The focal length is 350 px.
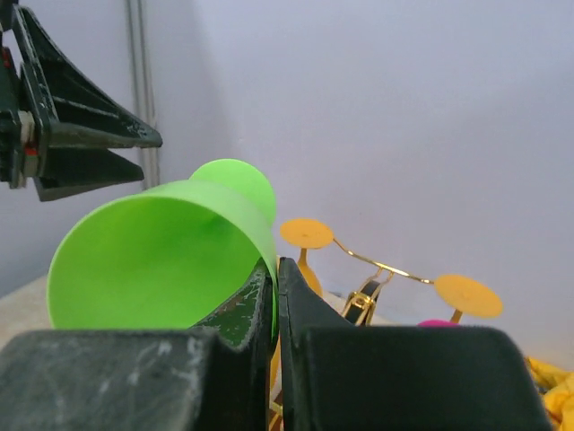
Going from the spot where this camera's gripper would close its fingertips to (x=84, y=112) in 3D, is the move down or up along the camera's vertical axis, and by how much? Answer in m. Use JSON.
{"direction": "up", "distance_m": 0.094}

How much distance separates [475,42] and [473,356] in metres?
0.575

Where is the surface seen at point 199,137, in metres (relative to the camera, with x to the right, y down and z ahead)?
(-0.201, -0.185, 0.808)

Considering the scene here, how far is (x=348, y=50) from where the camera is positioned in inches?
22.52

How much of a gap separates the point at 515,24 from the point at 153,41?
2.216 feet

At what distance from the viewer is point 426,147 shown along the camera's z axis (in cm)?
57.5

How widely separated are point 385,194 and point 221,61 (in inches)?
16.22

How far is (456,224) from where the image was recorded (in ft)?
1.976

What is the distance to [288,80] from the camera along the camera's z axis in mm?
644

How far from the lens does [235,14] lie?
64.2cm

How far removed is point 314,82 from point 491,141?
305 millimetres

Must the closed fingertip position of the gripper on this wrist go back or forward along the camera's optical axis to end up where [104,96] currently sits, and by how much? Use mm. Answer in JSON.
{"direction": "forward", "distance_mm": 110}

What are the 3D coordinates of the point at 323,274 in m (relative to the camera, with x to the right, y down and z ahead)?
(0.081, 0.125, 0.787)

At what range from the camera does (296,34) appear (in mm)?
602

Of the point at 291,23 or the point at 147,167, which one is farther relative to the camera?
the point at 147,167

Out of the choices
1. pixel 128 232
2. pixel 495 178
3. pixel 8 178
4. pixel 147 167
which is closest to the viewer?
pixel 128 232

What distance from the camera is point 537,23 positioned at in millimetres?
445

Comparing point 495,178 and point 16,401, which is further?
point 495,178

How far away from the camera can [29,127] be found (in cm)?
21.5

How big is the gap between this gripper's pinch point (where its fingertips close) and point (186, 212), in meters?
0.065

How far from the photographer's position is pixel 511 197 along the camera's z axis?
542 millimetres

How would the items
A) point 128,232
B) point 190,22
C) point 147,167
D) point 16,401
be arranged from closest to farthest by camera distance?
point 16,401, point 128,232, point 190,22, point 147,167

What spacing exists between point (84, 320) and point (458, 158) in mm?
567

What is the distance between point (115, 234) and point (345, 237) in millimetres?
611

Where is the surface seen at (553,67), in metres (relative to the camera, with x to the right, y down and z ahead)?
(0.350, -0.198, 0.456)

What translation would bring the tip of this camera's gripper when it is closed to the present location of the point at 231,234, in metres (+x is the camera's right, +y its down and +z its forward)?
(-0.028, -0.011, 0.053)
